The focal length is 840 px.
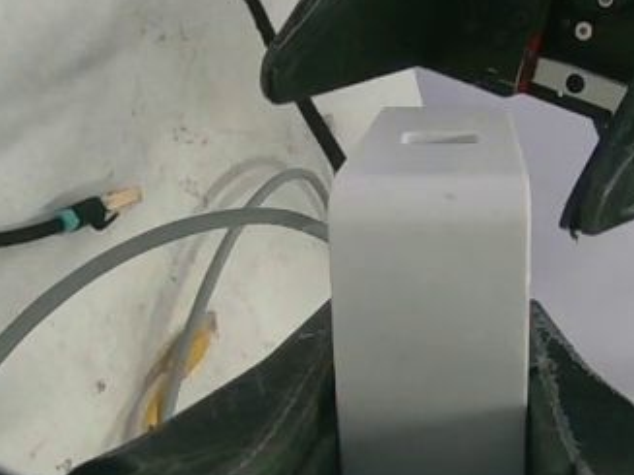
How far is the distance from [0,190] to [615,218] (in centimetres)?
25.7

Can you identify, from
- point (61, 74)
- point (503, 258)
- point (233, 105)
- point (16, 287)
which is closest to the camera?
point (503, 258)

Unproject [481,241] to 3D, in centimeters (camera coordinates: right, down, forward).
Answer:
(1.8, 0.0, 8.9)

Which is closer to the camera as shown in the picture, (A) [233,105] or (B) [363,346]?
(B) [363,346]

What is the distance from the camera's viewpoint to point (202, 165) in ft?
1.558

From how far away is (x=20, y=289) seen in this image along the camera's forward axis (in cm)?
36.0

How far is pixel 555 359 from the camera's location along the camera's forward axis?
10.3 cm

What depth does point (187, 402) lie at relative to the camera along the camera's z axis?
446 millimetres

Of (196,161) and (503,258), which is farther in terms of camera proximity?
(196,161)

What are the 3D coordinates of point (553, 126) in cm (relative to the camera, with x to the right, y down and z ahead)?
(23.4, -11.0, 80.3)

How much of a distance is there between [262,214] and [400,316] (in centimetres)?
43.4

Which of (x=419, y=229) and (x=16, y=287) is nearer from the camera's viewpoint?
(x=419, y=229)

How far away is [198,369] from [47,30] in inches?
7.17

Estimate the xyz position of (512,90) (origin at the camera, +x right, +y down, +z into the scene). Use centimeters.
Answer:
(6.3, -4.8, 26.3)

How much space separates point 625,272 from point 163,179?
22.68 inches

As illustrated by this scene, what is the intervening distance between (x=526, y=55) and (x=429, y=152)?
0.167m

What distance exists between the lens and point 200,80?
482 mm

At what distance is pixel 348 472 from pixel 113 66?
1.153 feet

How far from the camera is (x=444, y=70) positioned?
10.91 inches

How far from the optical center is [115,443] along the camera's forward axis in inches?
15.76

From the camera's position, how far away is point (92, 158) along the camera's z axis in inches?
15.85

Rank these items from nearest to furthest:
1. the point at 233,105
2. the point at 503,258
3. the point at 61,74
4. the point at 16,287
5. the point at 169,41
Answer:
the point at 503,258 → the point at 16,287 → the point at 61,74 → the point at 169,41 → the point at 233,105

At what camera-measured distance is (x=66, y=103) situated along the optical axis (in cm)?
39.1
